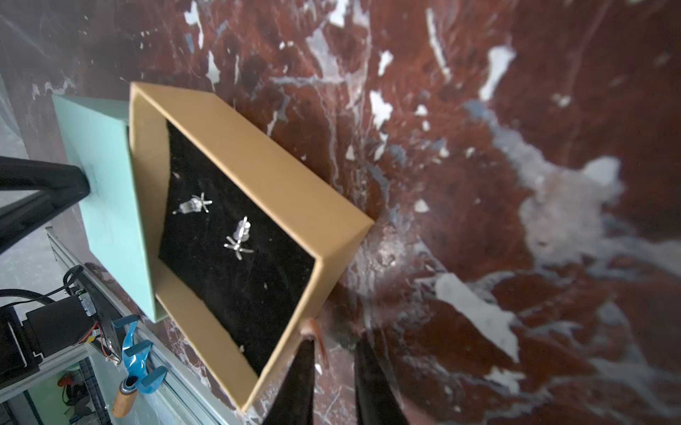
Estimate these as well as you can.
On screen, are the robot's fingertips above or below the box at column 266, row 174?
below
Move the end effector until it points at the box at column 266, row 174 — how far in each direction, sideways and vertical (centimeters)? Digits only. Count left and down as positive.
2.2, -6.4
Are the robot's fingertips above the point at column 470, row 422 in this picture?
yep
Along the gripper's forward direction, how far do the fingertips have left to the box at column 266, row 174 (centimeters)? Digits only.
1.1
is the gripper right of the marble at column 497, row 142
nope
